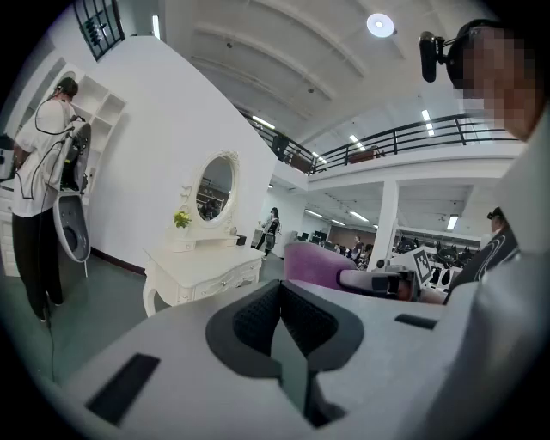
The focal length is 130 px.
The cloth at (310, 262) appears at a camera distance of 17.6 cm.
The photo places the spot at pixel (248, 216) at a depth of 158.3 cm.
The spot at pixel (290, 164) has a depth from the camera of 387.4 cm.
The photo places the spot at pixel (163, 181) at a depth of 62.6 cm.
